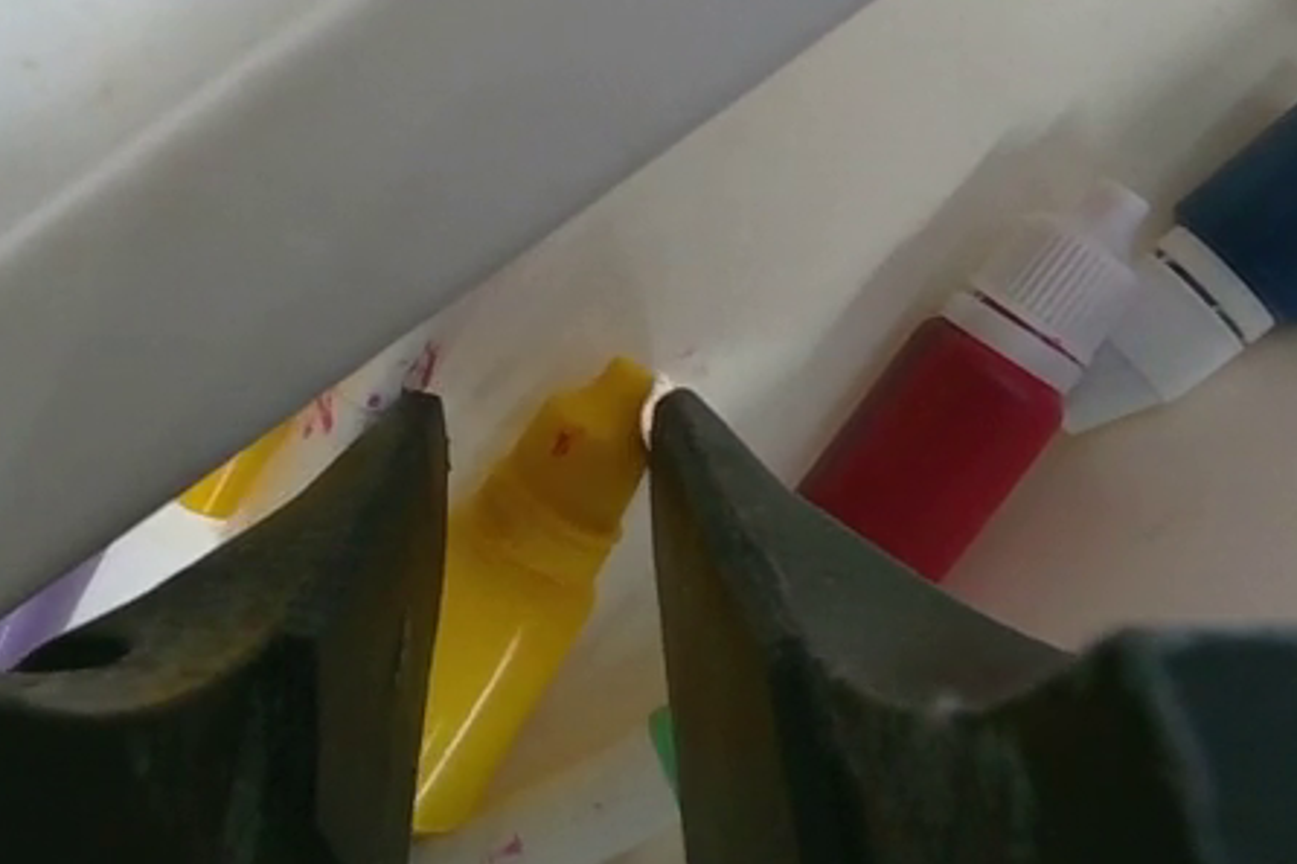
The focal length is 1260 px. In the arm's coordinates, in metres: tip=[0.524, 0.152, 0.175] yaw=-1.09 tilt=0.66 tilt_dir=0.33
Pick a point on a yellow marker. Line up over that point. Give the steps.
Yellow marker: at (536, 519)
Going straight down, the gripper lands at: (545, 409)
Error right in the image ≈ -0.002 m
Error up in the image ≈ -0.011 m
Image right, in the arm's axes = (cos(yaw), sin(yaw)) = (cos(-1.09), sin(-1.09)) = (0.462, -0.887)
Image up, in the arm's axes = (-sin(yaw), cos(yaw)) = (0.887, 0.462)
Move = error right * image right + error up * image up = -0.002 * (0.462, -0.887) + (-0.011) * (0.887, 0.462) = (-0.011, -0.003) m
New position = tip + move = (0.524, 0.152) + (-0.011, -0.003) = (0.513, 0.149) m
Distance to move = sqrt((-0.011)^2 + (-0.003)^2) = 0.011 m
Lined up already (within 0.02 m)? 0.011 < 0.02, so yes
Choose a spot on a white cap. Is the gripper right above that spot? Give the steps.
White cap: at (1059, 283)
Going straight down, the gripper lands at: (545, 409)
Error right in the image ≈ 0.061 m
Error up in the image ≈ 0.015 m
Image right, in the arm's axes = (cos(yaw), sin(yaw)) = (cos(-1.09), sin(-1.09)) = (0.462, -0.887)
Image up, in the arm's axes = (-sin(yaw), cos(yaw)) = (0.887, 0.462)
Move = error right * image right + error up * image up = 0.061 * (0.462, -0.887) + 0.015 * (0.887, 0.462) = (0.041, -0.047) m
New position = tip + move = (0.524, 0.152) + (0.041, -0.047) = (0.565, 0.105) m
Distance to move = sqrt(0.041^2 + (-0.047)^2) = 0.062 m
Lined up (within 0.02 m)? 0.062 >= 0.02, so no
